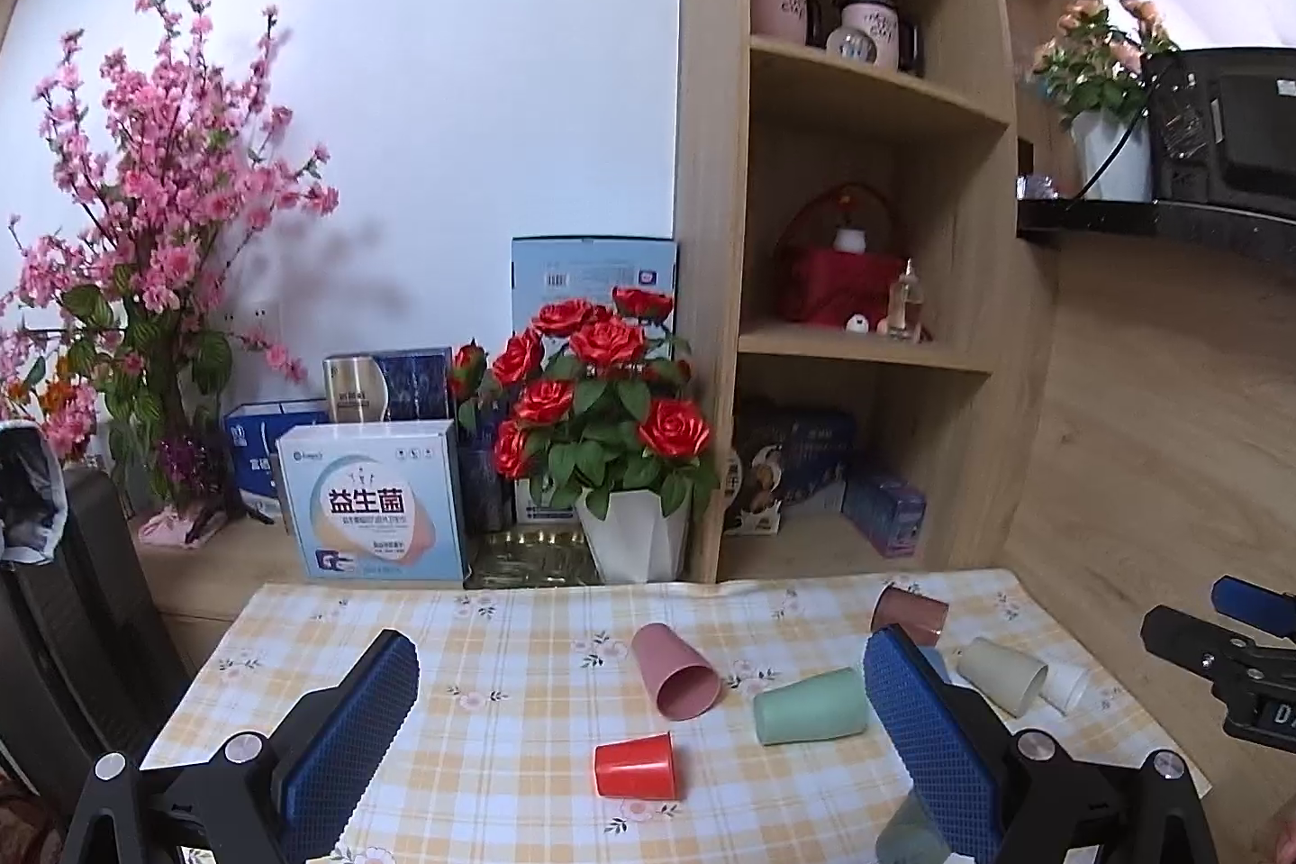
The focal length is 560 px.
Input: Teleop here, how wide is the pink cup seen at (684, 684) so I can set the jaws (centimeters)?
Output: 6.4 centimeters
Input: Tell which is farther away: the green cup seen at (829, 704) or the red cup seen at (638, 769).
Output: the green cup
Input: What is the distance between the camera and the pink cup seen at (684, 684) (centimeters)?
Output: 56.5 centimeters
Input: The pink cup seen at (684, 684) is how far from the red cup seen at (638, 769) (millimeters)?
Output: 159 millimeters
